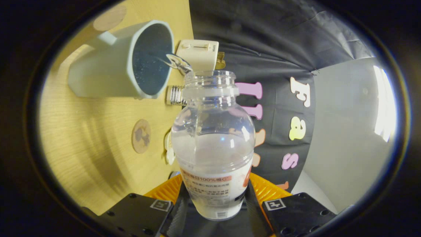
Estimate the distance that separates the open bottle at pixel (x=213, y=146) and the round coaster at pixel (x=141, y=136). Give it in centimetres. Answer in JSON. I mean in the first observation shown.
{"estimate_cm": 20.1}
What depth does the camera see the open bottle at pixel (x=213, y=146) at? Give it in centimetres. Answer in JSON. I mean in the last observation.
{"estimate_cm": 7.4}
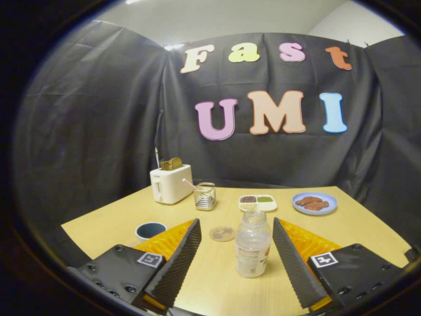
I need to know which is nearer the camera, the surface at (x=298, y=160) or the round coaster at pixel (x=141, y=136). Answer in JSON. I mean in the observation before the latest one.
{"estimate": "round coaster at pixel (x=141, y=136)"}
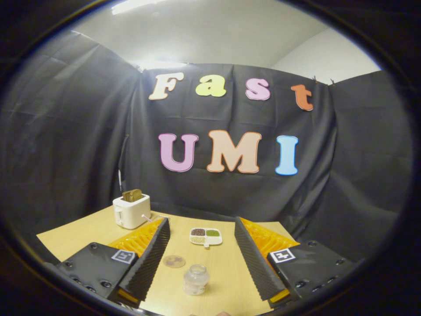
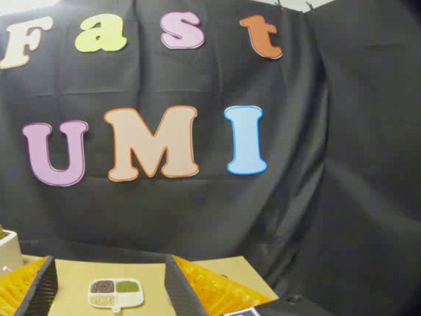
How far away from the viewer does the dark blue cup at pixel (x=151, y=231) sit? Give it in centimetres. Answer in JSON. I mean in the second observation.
{"estimate_cm": 31.6}
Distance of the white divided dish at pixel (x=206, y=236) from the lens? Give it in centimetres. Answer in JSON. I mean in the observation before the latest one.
{"estimate_cm": 56.8}
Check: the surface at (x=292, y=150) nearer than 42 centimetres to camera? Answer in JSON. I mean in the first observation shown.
{"estimate": false}
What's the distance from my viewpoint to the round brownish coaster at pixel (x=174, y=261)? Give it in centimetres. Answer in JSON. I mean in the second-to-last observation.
{"estimate_cm": 37.2}
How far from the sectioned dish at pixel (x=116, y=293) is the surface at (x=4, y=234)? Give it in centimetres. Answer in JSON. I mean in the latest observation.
{"estimate_cm": 41.5}
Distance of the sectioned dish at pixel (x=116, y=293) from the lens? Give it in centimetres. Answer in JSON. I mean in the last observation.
{"estimate_cm": 51.2}
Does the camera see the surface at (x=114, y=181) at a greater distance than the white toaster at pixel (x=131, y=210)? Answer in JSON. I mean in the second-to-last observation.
{"estimate": true}
